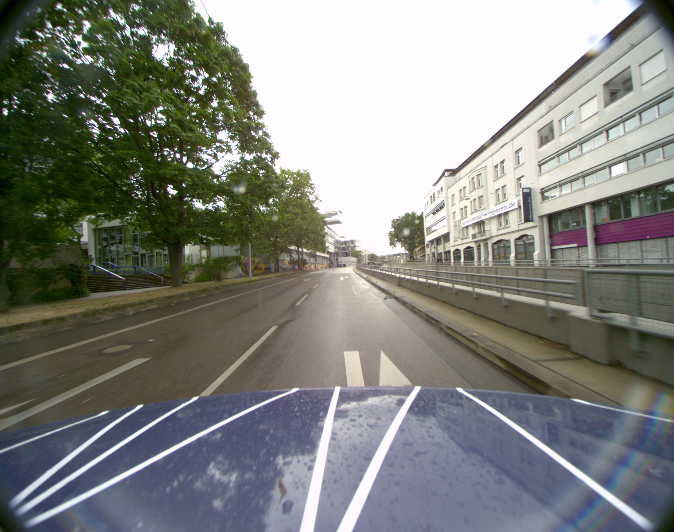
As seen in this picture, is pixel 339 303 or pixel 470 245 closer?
pixel 339 303

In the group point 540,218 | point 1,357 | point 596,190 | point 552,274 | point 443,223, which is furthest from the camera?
point 443,223

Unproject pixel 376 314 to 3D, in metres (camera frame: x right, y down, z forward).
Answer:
(1.20, 1.45, 7.45)

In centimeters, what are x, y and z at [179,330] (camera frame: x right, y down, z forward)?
(-447, 173, 664)

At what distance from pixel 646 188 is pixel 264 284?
102ft

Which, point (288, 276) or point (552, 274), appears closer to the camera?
point (552, 274)

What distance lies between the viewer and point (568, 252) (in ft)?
80.0

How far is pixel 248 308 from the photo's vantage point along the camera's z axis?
378 inches

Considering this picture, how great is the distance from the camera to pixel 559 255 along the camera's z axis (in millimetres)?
25398

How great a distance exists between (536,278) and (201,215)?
77.1ft

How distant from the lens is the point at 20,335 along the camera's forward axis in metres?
6.02

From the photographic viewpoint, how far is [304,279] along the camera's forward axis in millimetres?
25440

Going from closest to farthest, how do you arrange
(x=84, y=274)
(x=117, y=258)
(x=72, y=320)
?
(x=72, y=320) → (x=84, y=274) → (x=117, y=258)

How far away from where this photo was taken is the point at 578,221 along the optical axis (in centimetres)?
2613

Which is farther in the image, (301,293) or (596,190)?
(596,190)

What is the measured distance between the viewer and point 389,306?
8.70m

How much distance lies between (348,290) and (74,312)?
11.2m

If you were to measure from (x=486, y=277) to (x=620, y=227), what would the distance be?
42.0ft

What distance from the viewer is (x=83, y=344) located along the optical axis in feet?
18.3

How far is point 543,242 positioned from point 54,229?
3788 cm

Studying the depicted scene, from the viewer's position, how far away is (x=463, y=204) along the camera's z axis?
41919 mm

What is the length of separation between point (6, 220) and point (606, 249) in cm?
3596

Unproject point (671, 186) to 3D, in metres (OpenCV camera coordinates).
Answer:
(24.87, -6.13, 17.66)
